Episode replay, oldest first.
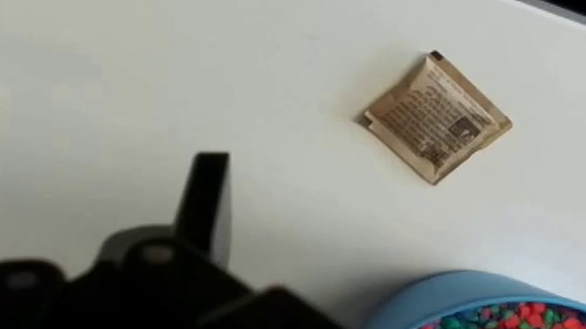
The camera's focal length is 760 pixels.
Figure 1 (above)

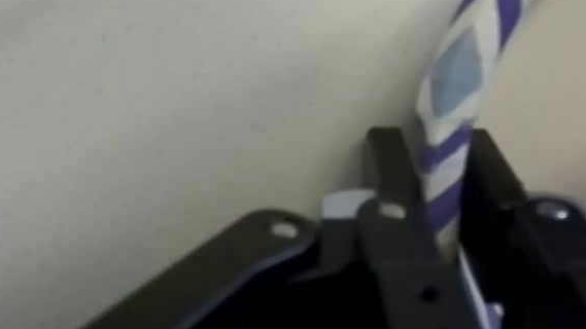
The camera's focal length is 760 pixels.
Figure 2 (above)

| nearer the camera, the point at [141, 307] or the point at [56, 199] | the point at [141, 307] |
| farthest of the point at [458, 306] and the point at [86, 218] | the point at [86, 218] |
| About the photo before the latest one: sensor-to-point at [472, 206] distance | 40 cm |
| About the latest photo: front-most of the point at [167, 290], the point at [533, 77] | the point at [167, 290] |
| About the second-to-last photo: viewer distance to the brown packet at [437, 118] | 37 cm |
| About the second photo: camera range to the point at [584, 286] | 10 cm |
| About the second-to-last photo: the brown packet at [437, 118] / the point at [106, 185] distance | 17 cm |
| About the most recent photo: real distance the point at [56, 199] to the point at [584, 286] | 11 cm |
